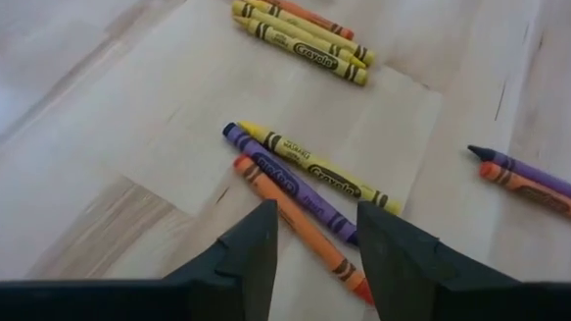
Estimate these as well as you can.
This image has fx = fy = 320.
Measuring in pixels up from the bottom edge of the photo, is the orange crayon near x=351, y=275 at a lesser height than the purple crayon near x=292, y=185?
yes
If a banner gradually covered the image from the bottom up, which of the orange crayon near x=351, y=275 or the purple crayon near x=292, y=185 would be hidden first?
the orange crayon
